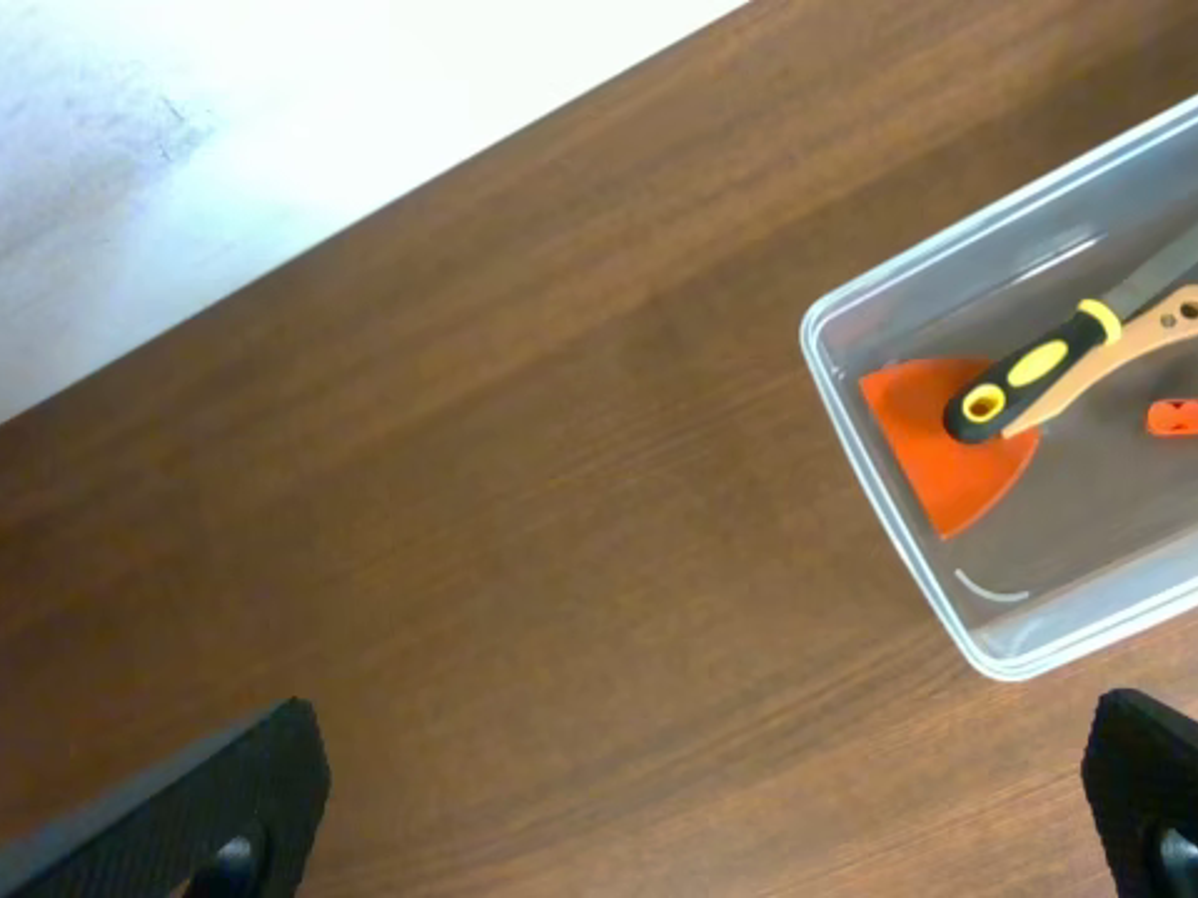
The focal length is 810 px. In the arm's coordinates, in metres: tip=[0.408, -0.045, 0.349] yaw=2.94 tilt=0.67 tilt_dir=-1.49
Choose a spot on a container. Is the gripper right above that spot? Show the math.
Container: pixel (1139, 522)
Where the gripper would land: (850, 630)
Error right in the picture ≈ 0.150 m
Error up in the picture ≈ 0.057 m
Picture right, in the arm's axes = (cos(yaw), sin(yaw)) = (cos(2.94), sin(2.94)) = (-0.980, 0.200)
Picture up, in the arm's axes = (-sin(yaw), cos(yaw)) = (-0.200, -0.980)
Move = error right × picture right + error up × picture up = 0.150 × (-0.980, 0.200) + 0.057 × (-0.200, -0.980) = (-0.158, -0.026) m
Target = tip + move = (0.408, -0.045) + (-0.158, -0.026) = (0.250, -0.071) m
Distance to move = √((-0.158)² + (-0.026)²) = 0.160 m
Lined up (within 0.02 m)? 0.160 ≥ 0.02, so no
